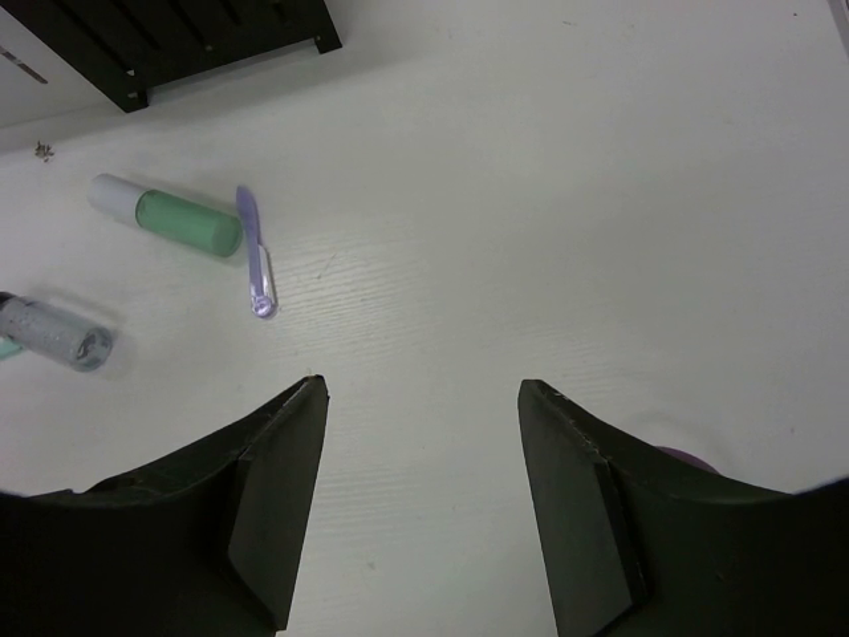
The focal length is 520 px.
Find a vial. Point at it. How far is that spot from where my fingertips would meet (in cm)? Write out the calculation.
Where the fingertips would meet: pixel (420, 389), depth ~ 14.9 cm
Vial: pixel (48, 331), depth ~ 36.3 cm
Forward = object depth - fingertip depth = 36.3 - 14.9 = 21.4 cm
Right of the fingertips ~ -26.1 cm
Down from the fingertips ~ -1.0 cm
Total distance = sqrt(forward**2 + right**2 + down**2) = sqrt(21.4**2 + (-26.1)**2 + (-1.0)**2) = 33.8 cm
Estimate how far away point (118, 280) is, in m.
0.39
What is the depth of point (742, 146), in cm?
35.1
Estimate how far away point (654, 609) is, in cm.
6.5
